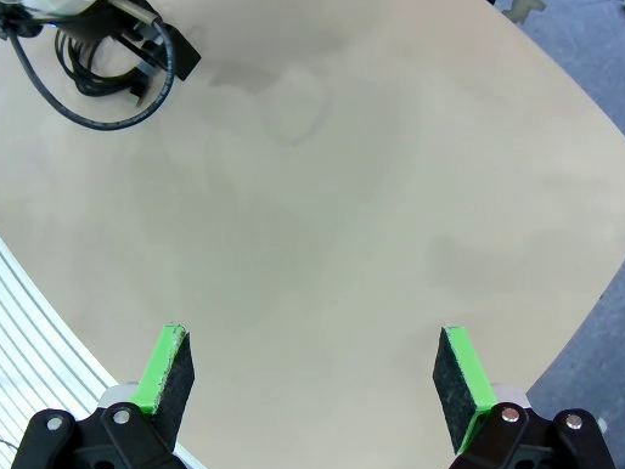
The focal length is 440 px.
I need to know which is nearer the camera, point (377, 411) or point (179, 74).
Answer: Comparing point (377, 411) and point (179, 74), the smaller distance from the camera belongs to point (179, 74).
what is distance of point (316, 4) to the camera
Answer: From the lens, point (316, 4) is about 17.3 inches away.
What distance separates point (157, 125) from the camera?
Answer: The estimated depth of point (157, 125) from the camera is 17.3 inches.
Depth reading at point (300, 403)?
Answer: The depth of point (300, 403) is 16.7 inches.
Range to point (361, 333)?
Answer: The camera depth at point (361, 333) is 16.7 inches.
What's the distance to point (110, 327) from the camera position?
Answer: The distance from the camera to point (110, 327) is 17.1 inches.
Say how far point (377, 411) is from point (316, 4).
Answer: The actual distance between point (377, 411) and point (316, 4) is close to 17.3 inches.
